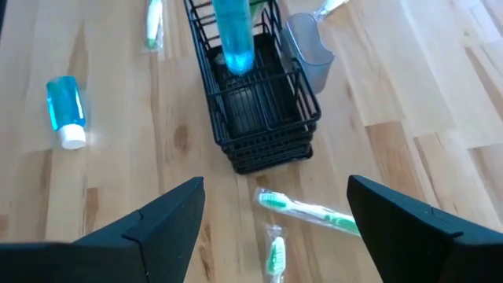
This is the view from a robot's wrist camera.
[request] Should someone who says the bottle at (64,95) appears right of the gripper in the wrist camera view be corrected?
[reply] yes
[request] Turned upside down, would this picture show the bottle at (64,95) on the gripper's right?
[reply] yes
